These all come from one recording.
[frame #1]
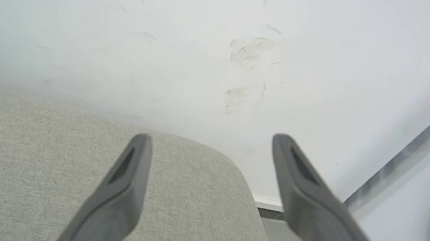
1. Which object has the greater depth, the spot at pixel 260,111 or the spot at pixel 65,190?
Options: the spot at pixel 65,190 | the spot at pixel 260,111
the spot at pixel 260,111
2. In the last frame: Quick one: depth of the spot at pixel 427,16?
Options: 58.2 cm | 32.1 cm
58.2 cm
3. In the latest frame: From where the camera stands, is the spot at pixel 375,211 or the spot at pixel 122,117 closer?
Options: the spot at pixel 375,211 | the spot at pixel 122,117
the spot at pixel 122,117
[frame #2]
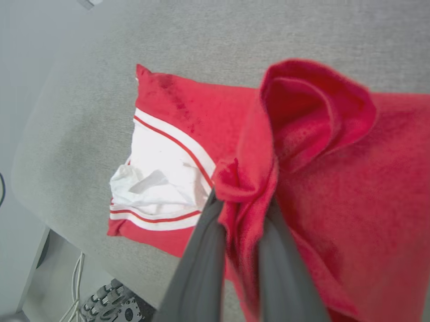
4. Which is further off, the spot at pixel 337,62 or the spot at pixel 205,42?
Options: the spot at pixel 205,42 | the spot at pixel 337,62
the spot at pixel 205,42
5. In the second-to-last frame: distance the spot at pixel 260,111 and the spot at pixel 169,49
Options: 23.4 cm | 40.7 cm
23.4 cm
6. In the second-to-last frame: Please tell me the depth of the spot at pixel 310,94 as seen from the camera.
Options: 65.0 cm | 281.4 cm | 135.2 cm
65.0 cm
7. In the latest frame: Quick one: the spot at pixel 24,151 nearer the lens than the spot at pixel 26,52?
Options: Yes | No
Yes
